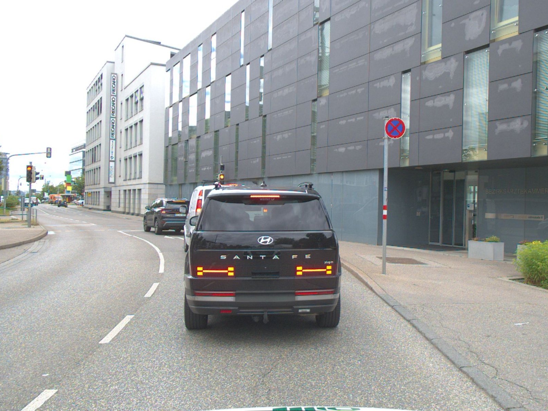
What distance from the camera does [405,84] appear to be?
19.4 metres

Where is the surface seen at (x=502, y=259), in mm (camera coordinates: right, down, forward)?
(6551, 1463, 15677)

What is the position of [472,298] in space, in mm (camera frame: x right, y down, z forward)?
(3162, 1413, 8746)

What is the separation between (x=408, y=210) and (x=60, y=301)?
591 inches

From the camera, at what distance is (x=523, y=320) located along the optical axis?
7.08m

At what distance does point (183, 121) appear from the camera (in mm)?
44270

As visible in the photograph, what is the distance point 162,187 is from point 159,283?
46.1 metres

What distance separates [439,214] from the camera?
21.9 m

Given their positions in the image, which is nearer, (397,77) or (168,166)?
(397,77)

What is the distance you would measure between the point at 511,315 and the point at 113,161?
69.4 meters

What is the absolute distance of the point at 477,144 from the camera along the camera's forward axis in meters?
16.4

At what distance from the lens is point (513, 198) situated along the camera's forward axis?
18629 millimetres

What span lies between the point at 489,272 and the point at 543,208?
706 centimetres

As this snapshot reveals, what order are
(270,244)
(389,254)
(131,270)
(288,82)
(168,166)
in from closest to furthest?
(270,244), (131,270), (389,254), (288,82), (168,166)

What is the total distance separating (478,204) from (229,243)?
1589 centimetres

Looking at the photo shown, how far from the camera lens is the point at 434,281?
10393 millimetres

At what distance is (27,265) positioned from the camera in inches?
562

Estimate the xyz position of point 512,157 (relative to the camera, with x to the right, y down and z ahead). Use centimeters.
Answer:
(654, -127, 1500)

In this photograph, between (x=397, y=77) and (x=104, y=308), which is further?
(x=397, y=77)

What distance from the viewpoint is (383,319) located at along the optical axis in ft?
24.2

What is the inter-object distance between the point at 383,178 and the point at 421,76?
4.01 metres

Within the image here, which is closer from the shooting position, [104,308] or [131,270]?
[104,308]

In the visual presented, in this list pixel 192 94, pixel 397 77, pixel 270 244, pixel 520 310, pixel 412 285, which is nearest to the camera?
pixel 270 244
